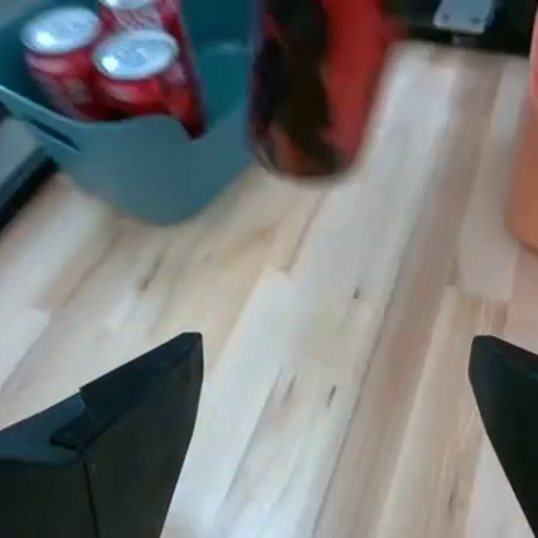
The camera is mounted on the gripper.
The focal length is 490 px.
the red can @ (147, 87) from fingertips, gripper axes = Left 11 cm / up 6 cm / forward 24 cm
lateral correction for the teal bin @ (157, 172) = Left 11 cm
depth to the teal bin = 34 cm
